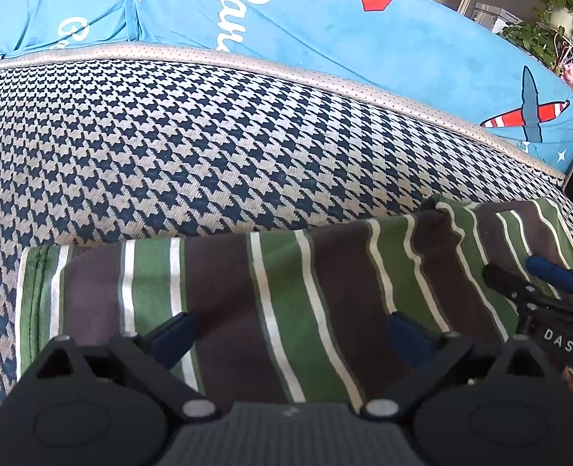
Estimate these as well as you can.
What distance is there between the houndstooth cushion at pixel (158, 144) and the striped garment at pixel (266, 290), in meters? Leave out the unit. 0.168
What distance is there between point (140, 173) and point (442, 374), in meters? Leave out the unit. 0.241
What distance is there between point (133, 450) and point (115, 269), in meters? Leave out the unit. 0.138
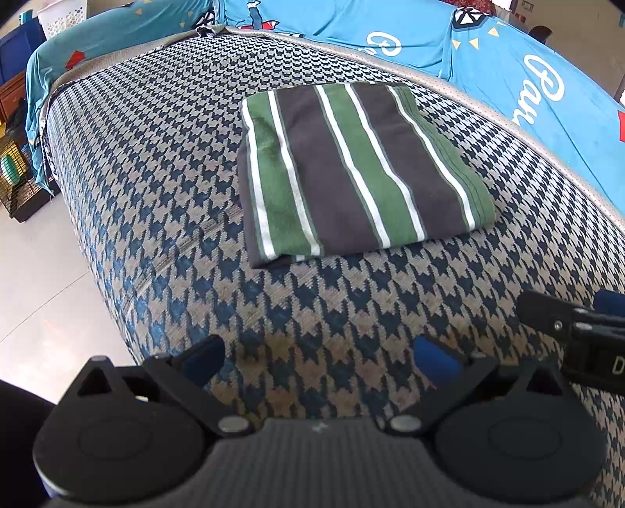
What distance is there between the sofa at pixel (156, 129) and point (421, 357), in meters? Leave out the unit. 0.356
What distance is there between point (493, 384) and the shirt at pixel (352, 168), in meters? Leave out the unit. 0.189
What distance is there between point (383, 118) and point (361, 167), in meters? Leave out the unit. 0.069
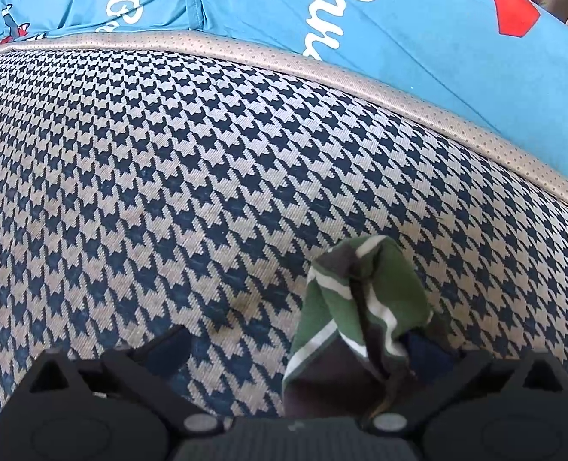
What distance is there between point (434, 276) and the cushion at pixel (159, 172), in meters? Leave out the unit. 0.200
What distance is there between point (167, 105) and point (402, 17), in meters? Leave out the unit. 0.239
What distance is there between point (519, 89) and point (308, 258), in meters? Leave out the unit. 0.284
